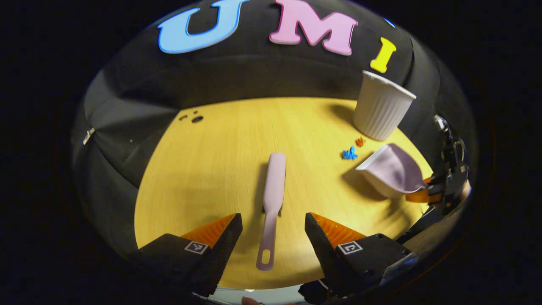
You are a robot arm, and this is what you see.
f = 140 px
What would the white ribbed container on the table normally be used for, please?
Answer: Holding rubbish or other small items.
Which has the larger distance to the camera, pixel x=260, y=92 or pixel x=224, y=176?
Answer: pixel x=260, y=92
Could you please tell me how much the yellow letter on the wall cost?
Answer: Sorry, the photo can't show what the letter cost.
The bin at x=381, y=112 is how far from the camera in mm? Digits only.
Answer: 276
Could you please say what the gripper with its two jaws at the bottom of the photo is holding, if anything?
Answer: Nothing, its jaws are open.
